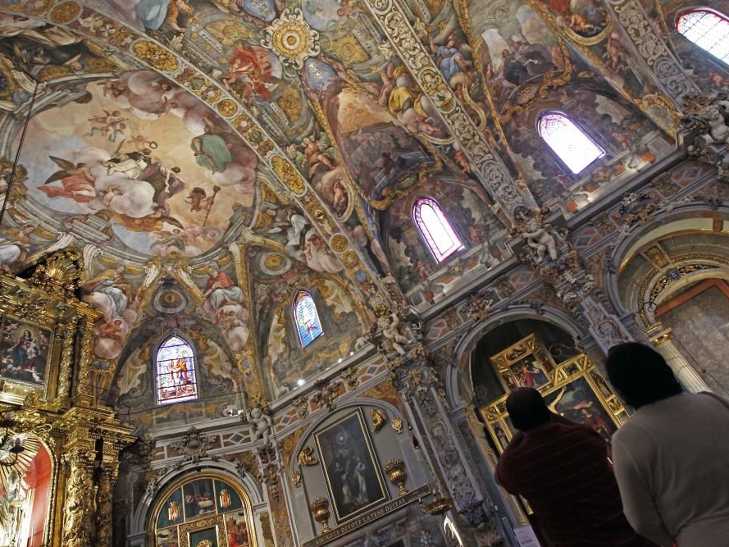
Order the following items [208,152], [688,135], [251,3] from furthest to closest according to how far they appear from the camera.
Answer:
1. [208,152]
2. [251,3]
3. [688,135]

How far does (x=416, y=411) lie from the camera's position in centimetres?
1235

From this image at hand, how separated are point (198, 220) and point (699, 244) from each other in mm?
14365

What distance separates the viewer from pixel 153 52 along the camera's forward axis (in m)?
13.1

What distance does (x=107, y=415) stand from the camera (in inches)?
556

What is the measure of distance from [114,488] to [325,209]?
9.88 m

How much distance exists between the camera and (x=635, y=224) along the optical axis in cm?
1114

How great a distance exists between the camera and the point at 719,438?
82.6 inches

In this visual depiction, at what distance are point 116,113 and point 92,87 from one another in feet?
2.90

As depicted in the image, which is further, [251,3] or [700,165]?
[251,3]

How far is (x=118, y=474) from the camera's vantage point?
13.9 m

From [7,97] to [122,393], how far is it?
902 cm

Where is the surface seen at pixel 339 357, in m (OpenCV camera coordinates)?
(-0.78, 2.58, 15.03)

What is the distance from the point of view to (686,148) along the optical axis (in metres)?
10.5

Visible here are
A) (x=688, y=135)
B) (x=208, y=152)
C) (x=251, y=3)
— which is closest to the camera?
(x=688, y=135)

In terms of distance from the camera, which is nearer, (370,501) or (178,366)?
(370,501)

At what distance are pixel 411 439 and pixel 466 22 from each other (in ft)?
35.5

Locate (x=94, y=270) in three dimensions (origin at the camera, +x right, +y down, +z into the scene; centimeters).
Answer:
(-876, -11, 1590)

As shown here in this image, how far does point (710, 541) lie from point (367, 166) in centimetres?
1348

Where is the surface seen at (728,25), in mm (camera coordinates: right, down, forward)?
(8097, -5507, 10825)

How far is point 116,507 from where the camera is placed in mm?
13412

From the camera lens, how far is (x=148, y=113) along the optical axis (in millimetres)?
14285
